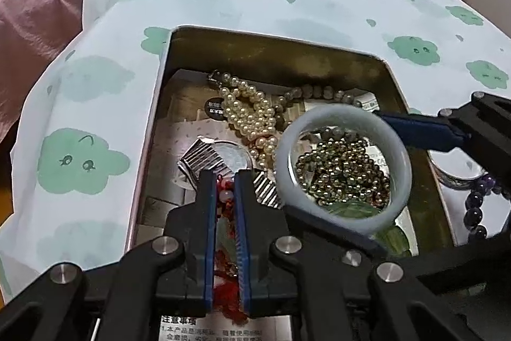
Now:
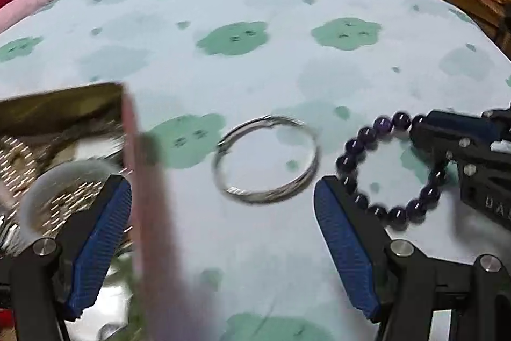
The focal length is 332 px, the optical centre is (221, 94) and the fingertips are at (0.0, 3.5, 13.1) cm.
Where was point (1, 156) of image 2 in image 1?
[227, 95]
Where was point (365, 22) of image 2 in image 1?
[498, 69]
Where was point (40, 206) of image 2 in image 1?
[297, 159]
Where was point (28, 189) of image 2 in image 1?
[275, 138]
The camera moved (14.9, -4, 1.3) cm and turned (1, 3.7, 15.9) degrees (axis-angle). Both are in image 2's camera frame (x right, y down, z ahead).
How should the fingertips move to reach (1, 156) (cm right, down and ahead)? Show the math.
Match in image 1: (227, 95)
Lens distortion: too large to triangulate
Depth ≈ 19.9 cm
Right of the camera ≈ -15.9 cm
Down from the camera ≈ 4.5 cm
Offset = (right, down, depth) - fingertips = (-15.9, 4.5, 19.9) - (0.0, 3.5, 13.1) = (-15.9, 1.0, 6.8) cm
If I closed now, would that point be between the fingertips? no
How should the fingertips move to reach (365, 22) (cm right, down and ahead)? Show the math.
Match in image 1: (498, 69)
Lens distortion: too large to triangulate
Depth ≈ 30.2 cm
Right of the camera ≈ 14.3 cm
Down from the camera ≈ -7.2 cm
Offset = (right, down, depth) - fingertips = (14.3, -7.2, 30.2) - (0.0, 3.5, 13.1) = (14.3, -10.7, 17.1) cm
If I closed now, would that point be between the fingertips? no
